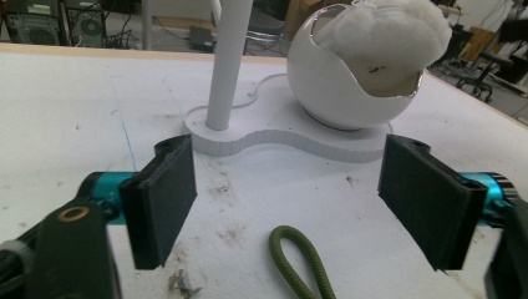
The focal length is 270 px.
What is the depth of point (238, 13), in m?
0.187
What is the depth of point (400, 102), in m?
0.251
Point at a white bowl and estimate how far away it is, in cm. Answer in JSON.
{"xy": [338, 102], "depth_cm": 25.0}
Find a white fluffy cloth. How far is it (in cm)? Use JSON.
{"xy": [387, 35], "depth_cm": 21.6}
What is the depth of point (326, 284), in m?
0.155
